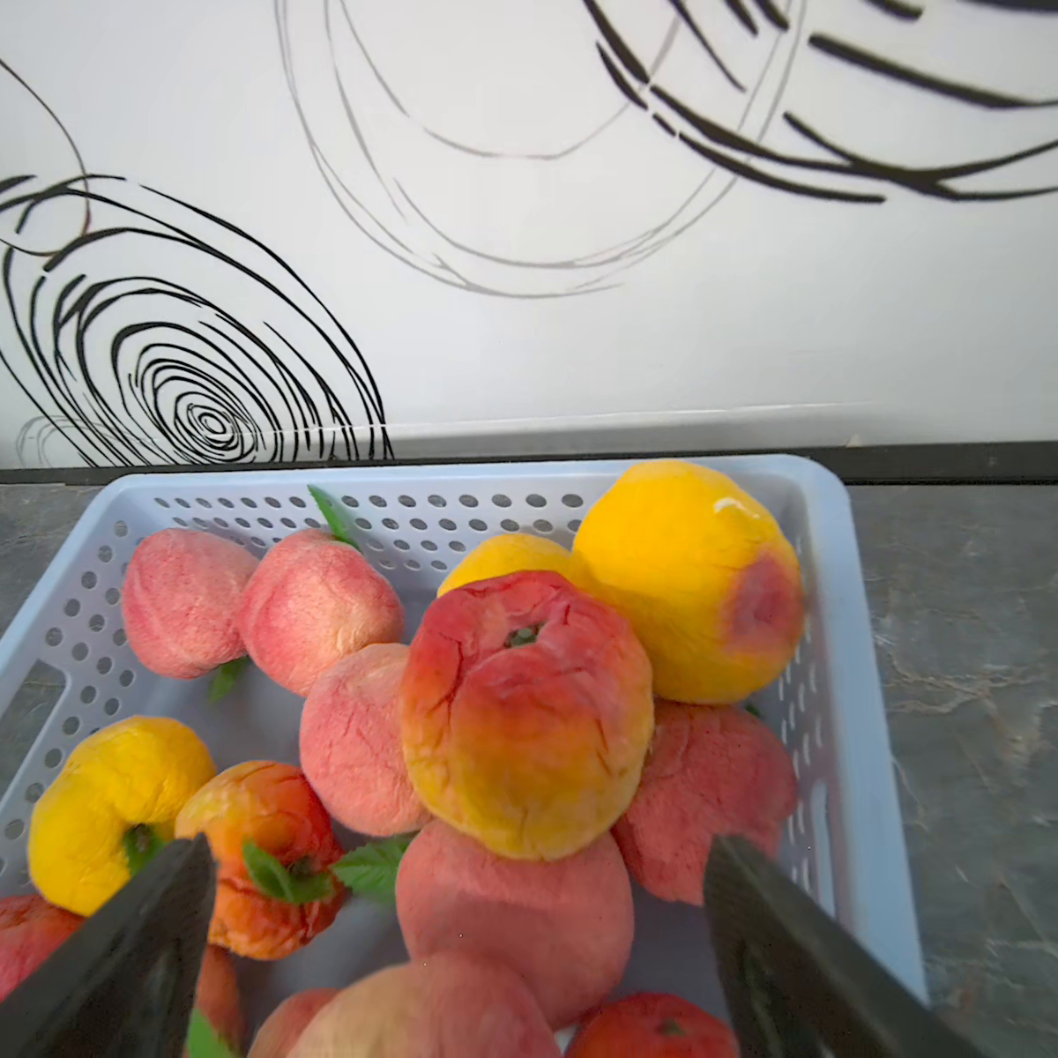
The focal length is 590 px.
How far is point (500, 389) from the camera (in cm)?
35.5
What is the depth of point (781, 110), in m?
0.224
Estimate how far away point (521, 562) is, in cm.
22.5
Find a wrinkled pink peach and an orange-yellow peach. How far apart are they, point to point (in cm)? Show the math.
Wrinkled pink peach: pixel (190, 570), depth ≈ 28.3 cm
Orange-yellow peach: pixel (525, 692), depth ≈ 13.8 cm
Difference in the image plane ≈ 14.4 cm
Depth difference = 28.3 - 13.8 = 14.5 cm
Total distance = √(difference in the image plane² + depth difference²) = √(14.4² + 14.5²) = 20.4 cm
